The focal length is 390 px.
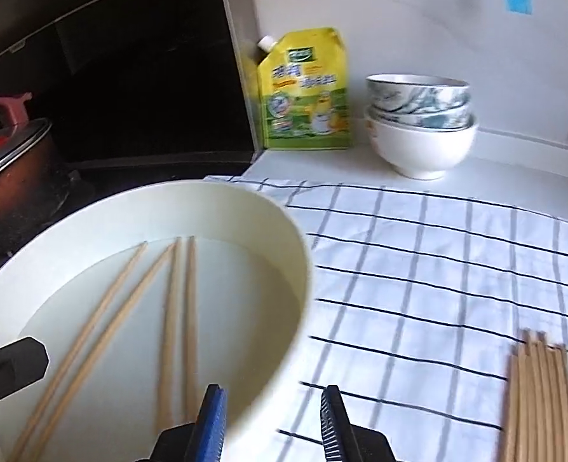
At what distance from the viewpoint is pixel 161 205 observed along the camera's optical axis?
13.81 inches

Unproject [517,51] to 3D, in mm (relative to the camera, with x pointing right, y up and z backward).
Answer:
(293, 245, -399)

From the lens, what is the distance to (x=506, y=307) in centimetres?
27.6

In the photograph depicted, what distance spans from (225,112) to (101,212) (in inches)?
9.79

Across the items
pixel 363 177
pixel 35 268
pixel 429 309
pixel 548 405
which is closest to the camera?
pixel 548 405

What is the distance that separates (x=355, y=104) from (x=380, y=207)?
20.1cm

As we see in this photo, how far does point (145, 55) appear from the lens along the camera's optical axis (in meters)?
0.505

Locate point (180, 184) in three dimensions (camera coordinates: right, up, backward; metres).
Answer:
(-0.091, 0.044, -0.340)

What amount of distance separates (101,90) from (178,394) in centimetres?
53.5

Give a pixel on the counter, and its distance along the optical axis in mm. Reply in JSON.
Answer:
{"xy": [513, 175], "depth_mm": 450}

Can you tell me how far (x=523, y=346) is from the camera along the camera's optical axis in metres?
0.243

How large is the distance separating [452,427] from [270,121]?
46.6 centimetres

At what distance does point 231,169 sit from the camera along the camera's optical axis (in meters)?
0.539

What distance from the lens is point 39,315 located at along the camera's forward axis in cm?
30.8

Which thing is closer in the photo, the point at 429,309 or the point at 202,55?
the point at 429,309

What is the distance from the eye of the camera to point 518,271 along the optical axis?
307mm

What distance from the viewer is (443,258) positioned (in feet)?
1.085

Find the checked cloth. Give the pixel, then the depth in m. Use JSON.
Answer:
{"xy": [461, 282], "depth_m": 0.306}

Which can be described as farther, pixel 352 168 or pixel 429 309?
pixel 352 168
